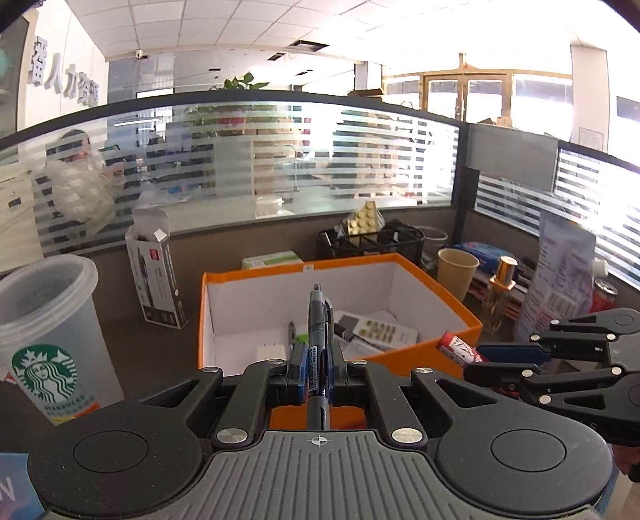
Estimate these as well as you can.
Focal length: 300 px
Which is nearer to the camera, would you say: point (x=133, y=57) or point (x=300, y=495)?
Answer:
I'd say point (x=300, y=495).
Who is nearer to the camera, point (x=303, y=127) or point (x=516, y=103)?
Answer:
point (x=303, y=127)
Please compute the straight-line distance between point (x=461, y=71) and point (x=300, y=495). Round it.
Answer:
5.0m or so.
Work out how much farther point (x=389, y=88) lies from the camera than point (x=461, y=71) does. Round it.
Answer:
Point (x=389, y=88) is 1.4m farther back.
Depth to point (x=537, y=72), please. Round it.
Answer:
Point (x=537, y=72) sits about 2.3m away.
